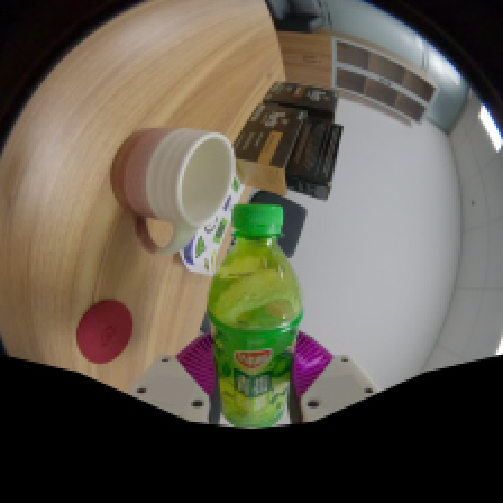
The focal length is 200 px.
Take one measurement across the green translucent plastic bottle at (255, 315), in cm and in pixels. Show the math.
Actual size ≈ 4.7 cm
Edges: (209, 315), (302, 315)
Apparent size = 302 − 209 = 93 px
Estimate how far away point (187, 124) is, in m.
0.181
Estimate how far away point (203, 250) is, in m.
0.312
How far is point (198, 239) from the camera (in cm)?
29.5
